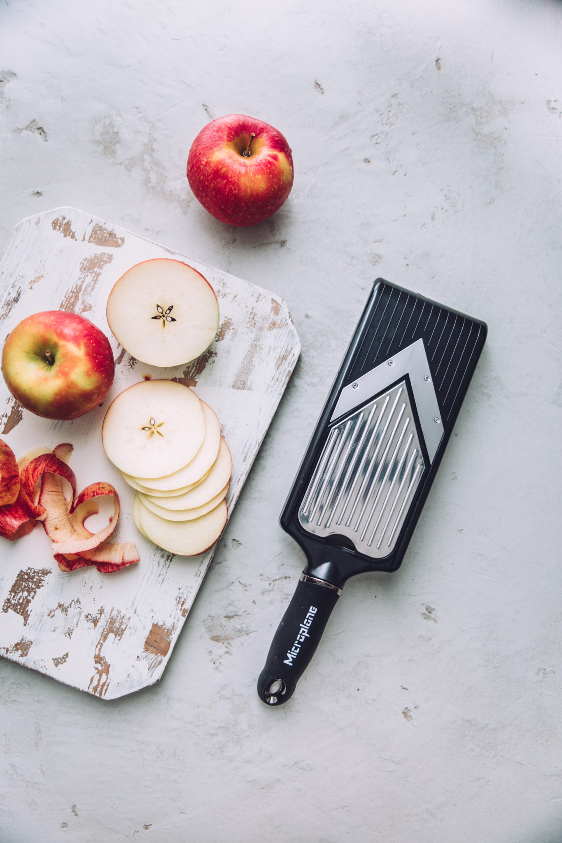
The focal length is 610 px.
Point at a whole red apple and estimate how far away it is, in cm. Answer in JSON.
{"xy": [240, 169], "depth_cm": 42.9}
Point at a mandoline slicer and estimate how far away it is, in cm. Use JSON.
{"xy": [369, 460], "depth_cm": 45.0}
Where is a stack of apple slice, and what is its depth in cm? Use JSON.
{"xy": [171, 463], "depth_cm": 43.8}
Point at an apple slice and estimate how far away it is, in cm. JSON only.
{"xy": [164, 312], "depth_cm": 43.3}
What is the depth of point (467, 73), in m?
0.486
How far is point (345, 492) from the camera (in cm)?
44.8
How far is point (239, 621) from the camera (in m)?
0.476
